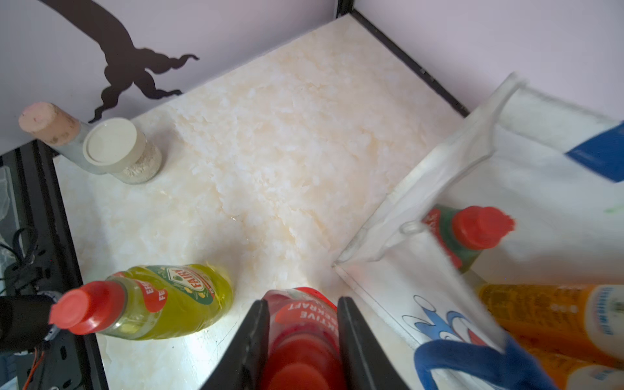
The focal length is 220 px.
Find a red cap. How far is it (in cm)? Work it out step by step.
Location: (87, 309)
Edges: (80, 287), (95, 331)
Size in the image = sqrt((95 - 80)^2 + (331 - 287)^2) = 46 px
True size ≈ 2.9 cm
Distance from the camera = focal length * true size / size in the image = 220 * 2.9 / 46 = 13.9 cm
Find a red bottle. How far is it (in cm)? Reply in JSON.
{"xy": [304, 366], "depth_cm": 6.8}
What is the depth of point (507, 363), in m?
0.104
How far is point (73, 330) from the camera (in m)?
0.134
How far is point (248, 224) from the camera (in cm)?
35.8
